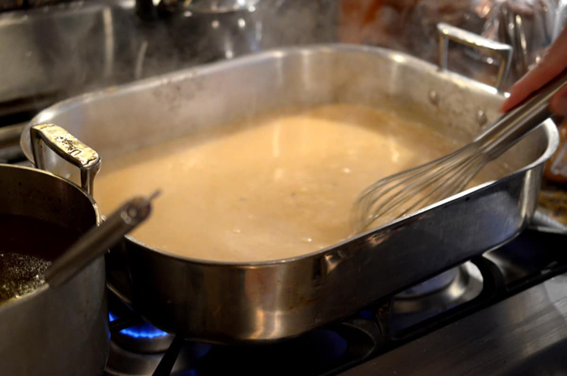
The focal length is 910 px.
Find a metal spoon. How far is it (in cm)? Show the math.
Location: (99, 240)
Edges: (47, 282), (158, 192)
Span in the image = √((158 - 47)² + (282 - 192)²) = 143 px
Physical span ≈ 8.4 cm
Distance = focal length × physical span / span in the image = 910 × 8.4 / 143 = 53.5 cm
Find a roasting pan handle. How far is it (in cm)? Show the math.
Location: (476, 45)
Edges: (437, 31), (511, 64)
Span in the image = √((511 - 437)² + (64 - 31)²) = 81 px
Physical span ≈ 8.0 cm
Distance = focal length × physical span / span in the image = 910 × 8.0 / 81 = 89.9 cm
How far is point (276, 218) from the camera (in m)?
0.87
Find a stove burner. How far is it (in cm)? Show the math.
Location: (435, 296)
Edges: (392, 317), (479, 274)
Span in the image = √((479 - 392)² + (317 - 274)²) = 97 px
Physical span ≈ 8.6 cm
Distance = focal length × physical span / span in the image = 910 × 8.6 / 97 = 80.7 cm
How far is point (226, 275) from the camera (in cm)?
64.5
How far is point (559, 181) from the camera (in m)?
0.96
